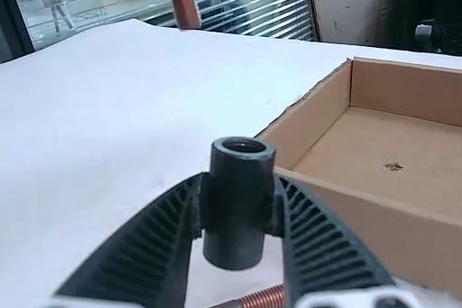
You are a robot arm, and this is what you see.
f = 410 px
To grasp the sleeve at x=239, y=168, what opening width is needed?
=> approximately 21 mm
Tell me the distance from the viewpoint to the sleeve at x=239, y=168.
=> approximately 110 mm
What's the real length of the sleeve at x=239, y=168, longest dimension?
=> approximately 39 mm
